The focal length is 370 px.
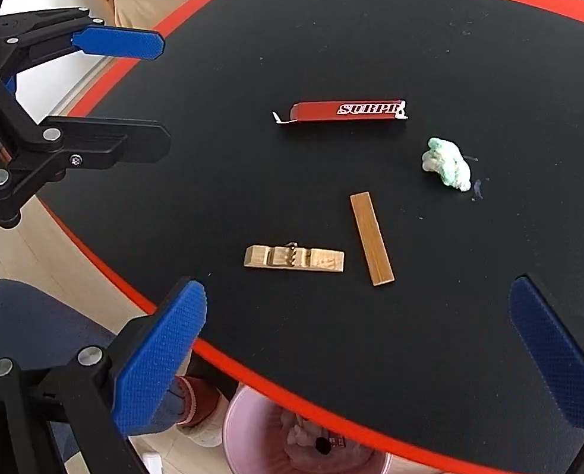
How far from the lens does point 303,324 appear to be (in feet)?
0.650

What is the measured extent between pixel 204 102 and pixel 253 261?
0.554ft

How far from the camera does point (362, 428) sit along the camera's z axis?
0.166 meters

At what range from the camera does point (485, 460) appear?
0.140 metres

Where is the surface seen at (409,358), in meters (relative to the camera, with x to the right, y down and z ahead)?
(0.058, 0.064, 0.176)

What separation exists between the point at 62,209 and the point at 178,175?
12.7 centimetres

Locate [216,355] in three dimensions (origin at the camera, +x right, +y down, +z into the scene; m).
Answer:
(-0.045, 0.069, 0.201)

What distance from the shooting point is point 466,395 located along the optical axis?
0.158 m

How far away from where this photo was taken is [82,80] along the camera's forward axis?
50.47 inches

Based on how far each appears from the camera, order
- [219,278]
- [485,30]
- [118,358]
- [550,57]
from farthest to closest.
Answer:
1. [485,30]
2. [550,57]
3. [219,278]
4. [118,358]

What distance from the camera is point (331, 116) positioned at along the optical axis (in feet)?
0.806

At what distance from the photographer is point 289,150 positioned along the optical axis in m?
0.255

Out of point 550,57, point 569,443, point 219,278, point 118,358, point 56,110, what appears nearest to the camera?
point 118,358

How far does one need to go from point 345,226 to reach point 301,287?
4.6 cm

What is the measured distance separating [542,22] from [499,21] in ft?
0.179

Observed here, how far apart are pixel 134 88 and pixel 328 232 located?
277mm

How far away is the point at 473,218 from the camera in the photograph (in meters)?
0.200

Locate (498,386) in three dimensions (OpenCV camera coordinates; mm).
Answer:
(100, 82, 155)

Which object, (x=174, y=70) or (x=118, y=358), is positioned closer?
(x=118, y=358)

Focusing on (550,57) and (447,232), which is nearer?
(447,232)

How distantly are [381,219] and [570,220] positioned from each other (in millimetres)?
123

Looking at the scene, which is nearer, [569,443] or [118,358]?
[118,358]

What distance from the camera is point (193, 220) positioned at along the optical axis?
9.70 inches
